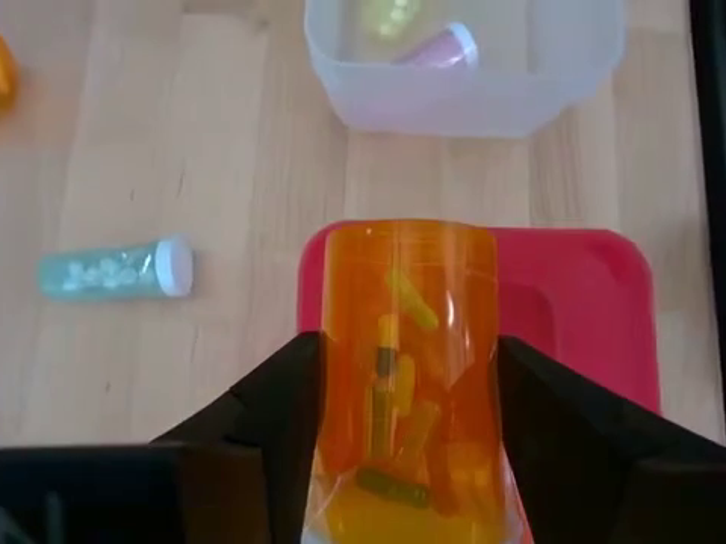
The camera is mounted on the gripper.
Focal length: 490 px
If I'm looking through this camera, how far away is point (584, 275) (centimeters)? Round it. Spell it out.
twenty-one centimetres

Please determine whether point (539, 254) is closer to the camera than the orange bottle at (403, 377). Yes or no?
no

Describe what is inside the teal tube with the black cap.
The teal tube's cap is white, not black, and it seems to hold small white pieces.

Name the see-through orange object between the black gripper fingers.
A pill bottle

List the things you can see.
A black gripper holding an orange see-through container with pill-like pieces, a red tray, a teal tube with a white cap, a translucent white bin with small tubes in it, and part of an orange object on a wooden surface.

